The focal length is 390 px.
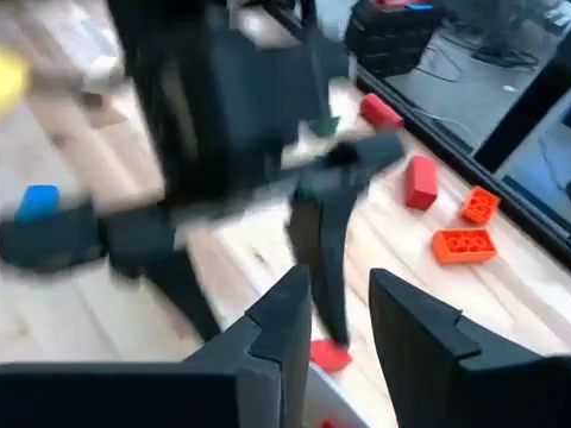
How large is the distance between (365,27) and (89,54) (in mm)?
1570

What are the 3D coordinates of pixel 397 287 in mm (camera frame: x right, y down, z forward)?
(26, 17, 88)

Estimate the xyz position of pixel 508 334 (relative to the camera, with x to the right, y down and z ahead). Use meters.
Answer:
(0.227, 0.123, 0.377)

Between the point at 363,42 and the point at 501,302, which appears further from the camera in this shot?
the point at 363,42

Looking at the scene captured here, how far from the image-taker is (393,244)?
1.378 feet

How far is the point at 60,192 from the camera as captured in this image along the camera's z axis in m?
0.386

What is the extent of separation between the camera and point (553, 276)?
43.1cm

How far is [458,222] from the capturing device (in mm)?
455

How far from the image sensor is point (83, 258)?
0.483ft

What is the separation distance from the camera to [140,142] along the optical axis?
0.442 m

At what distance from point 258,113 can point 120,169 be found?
32.9cm

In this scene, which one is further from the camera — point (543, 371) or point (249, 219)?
point (249, 219)

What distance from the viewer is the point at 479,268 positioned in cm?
42.0

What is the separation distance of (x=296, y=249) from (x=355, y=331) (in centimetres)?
17.4

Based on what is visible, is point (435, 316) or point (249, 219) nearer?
point (435, 316)

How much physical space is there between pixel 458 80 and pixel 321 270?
2516mm

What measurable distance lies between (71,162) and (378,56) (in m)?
1.899

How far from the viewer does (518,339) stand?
37.5 cm

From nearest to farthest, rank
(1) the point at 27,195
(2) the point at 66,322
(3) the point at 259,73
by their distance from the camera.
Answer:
(3) the point at 259,73 < (2) the point at 66,322 < (1) the point at 27,195

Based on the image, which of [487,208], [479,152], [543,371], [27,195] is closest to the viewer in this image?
[543,371]

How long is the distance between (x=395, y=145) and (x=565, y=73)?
4.593ft

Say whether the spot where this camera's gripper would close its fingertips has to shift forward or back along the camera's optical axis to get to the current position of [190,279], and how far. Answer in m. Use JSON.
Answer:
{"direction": "forward", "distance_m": 0.058}

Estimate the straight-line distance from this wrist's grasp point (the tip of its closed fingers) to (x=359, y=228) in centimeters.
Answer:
32.3

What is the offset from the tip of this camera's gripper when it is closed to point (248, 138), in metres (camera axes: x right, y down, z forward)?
(-0.029, -0.044, 0.021)

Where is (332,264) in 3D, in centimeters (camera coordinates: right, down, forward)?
(2.4, 2.5, 19.2)

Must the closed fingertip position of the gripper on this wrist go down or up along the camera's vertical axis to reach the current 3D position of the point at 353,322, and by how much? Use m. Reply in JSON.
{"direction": "down", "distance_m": 0.083}

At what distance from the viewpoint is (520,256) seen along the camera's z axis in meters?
0.440
